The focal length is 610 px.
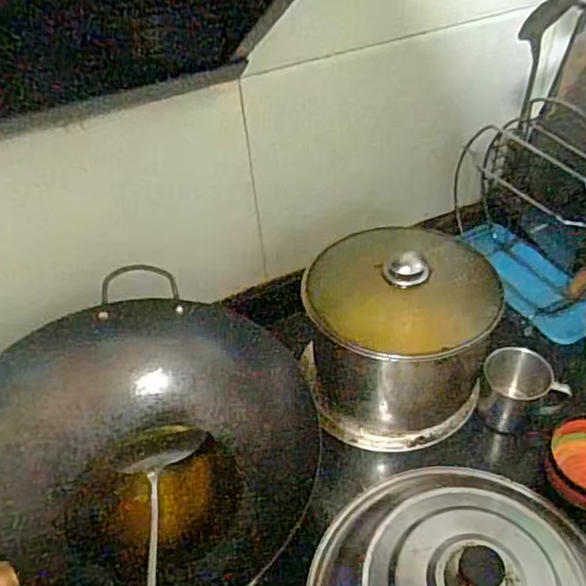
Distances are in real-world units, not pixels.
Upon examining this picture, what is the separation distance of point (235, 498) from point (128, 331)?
0.23 metres

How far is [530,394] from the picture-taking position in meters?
0.72

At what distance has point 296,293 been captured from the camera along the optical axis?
0.71m

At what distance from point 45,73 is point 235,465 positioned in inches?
16.65

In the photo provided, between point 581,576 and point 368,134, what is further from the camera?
point 368,134

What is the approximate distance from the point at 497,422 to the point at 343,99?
0.46m

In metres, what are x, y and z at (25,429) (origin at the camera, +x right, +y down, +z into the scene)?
(-0.277, 0.145, 0.653)

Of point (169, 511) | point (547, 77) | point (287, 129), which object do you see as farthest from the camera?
point (547, 77)

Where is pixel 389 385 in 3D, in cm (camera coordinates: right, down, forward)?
(11.7, 11.3, 72.1)

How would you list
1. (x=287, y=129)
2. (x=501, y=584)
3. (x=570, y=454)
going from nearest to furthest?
(x=501, y=584) → (x=570, y=454) → (x=287, y=129)

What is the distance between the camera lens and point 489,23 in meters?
0.83

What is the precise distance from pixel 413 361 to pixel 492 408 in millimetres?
172

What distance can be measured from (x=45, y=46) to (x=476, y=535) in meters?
0.62

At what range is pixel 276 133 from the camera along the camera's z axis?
0.80 m

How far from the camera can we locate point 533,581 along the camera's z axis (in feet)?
1.75

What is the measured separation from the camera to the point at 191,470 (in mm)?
636

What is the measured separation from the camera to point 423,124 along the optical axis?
0.88 meters

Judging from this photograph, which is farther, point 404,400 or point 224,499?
point 404,400

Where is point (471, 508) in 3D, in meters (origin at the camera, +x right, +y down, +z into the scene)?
(0.189, 0.228, 0.611)

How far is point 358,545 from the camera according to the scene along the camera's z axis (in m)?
0.60

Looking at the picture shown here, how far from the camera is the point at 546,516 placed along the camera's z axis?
24.02 inches

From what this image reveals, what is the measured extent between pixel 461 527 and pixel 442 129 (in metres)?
0.56

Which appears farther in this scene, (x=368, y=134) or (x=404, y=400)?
(x=368, y=134)
